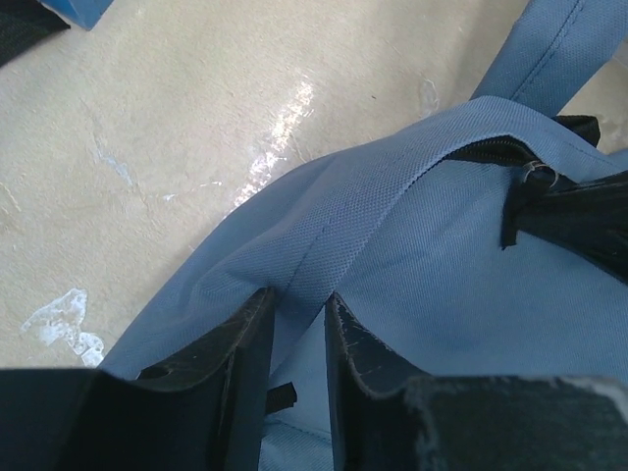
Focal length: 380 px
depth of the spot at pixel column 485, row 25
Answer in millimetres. 261
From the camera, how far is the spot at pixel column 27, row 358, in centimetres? 18.5
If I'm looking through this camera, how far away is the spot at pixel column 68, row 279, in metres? 0.192
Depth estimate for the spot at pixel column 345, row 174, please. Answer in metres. 0.149
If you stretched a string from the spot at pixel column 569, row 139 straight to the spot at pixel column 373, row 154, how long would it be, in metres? 0.089
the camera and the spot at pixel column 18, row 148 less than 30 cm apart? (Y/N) Y
